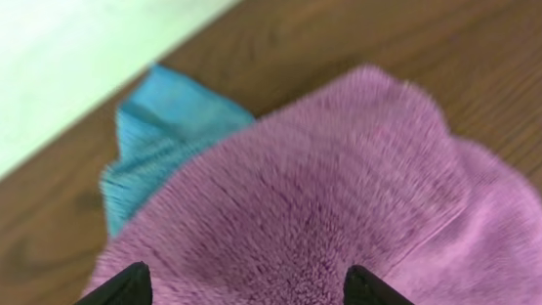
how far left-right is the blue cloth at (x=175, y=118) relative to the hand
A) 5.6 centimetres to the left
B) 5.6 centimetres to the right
A

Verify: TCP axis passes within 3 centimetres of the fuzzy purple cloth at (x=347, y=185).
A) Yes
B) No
B

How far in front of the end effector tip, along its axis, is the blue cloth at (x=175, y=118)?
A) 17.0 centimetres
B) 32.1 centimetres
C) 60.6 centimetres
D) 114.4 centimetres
A

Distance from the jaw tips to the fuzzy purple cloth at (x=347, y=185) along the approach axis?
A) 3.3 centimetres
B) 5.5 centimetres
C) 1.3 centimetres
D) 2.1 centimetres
B

